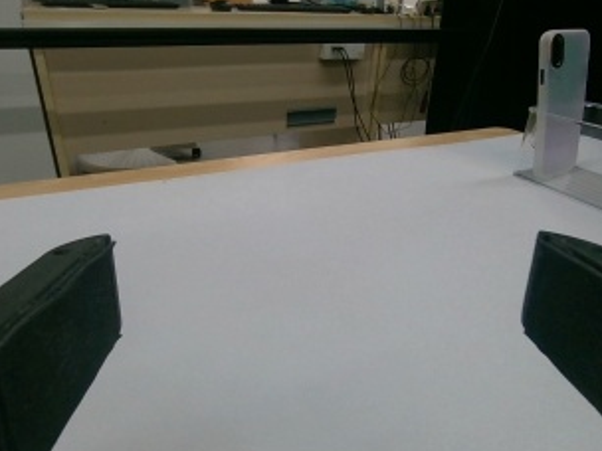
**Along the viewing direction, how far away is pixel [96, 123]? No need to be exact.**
roughly 1.31 m

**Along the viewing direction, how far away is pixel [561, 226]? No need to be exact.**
roughly 0.38 m

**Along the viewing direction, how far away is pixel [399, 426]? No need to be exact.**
roughly 0.19 m

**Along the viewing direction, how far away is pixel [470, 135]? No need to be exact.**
roughly 0.67 m

